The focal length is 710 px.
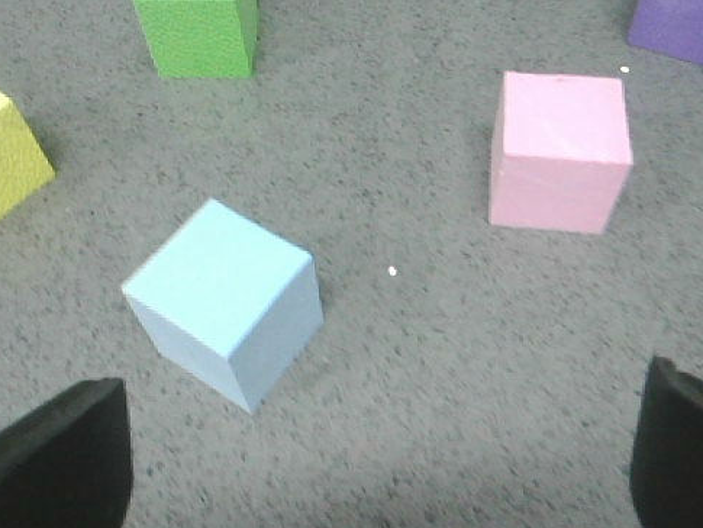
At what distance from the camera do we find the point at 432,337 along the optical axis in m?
0.360

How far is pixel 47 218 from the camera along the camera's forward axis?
16.25 inches

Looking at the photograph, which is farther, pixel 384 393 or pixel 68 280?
pixel 68 280

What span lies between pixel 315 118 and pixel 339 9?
109mm

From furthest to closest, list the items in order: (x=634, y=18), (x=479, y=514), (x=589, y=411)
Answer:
(x=634, y=18), (x=589, y=411), (x=479, y=514)

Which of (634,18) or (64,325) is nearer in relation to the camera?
(64,325)

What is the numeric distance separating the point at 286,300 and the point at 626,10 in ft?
1.132

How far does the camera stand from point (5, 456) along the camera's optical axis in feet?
0.250

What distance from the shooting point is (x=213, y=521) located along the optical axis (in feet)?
1.036

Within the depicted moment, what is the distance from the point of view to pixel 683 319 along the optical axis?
1.178 ft

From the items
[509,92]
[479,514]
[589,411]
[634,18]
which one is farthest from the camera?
[634,18]

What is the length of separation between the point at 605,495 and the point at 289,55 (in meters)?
0.334

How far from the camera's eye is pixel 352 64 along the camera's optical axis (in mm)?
476

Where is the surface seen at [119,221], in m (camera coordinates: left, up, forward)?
(0.131, 0.024, 0.410)

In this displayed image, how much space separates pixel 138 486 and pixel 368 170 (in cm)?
21.2

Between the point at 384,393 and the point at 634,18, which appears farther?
the point at 634,18

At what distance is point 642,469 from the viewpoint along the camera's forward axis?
3.75 inches

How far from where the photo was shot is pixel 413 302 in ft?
1.220

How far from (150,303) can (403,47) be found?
0.270 metres

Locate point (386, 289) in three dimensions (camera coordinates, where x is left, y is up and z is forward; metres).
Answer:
(-0.019, -0.013, 0.377)

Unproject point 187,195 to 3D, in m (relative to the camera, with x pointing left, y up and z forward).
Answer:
(0.095, 0.040, 0.419)

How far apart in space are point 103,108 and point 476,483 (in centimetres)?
32.4

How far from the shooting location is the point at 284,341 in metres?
0.337
